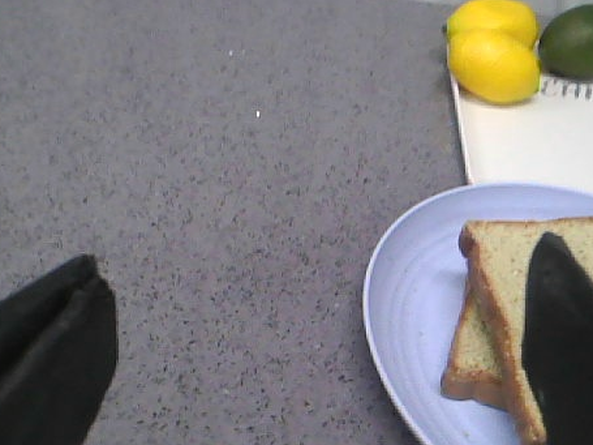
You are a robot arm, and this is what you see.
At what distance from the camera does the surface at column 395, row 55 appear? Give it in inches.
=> 23.4
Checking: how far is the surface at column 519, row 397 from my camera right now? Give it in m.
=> 0.283
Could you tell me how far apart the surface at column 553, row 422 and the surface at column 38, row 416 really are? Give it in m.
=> 0.072
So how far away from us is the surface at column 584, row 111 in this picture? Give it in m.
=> 0.531
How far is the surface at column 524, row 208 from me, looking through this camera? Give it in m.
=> 0.400
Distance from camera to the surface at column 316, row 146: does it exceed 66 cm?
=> no
